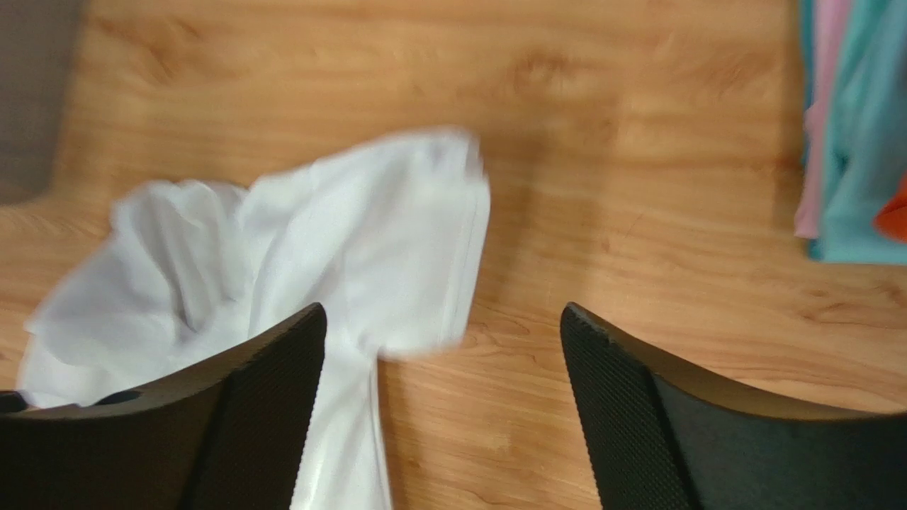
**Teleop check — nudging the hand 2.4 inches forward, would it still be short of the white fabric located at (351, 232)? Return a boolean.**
true

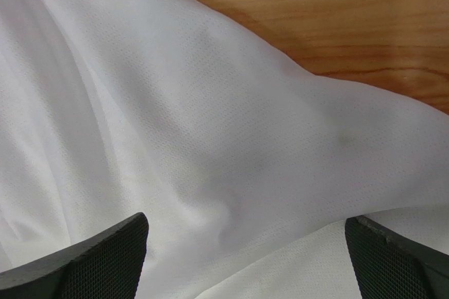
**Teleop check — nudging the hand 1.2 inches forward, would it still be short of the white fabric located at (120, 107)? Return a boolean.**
true

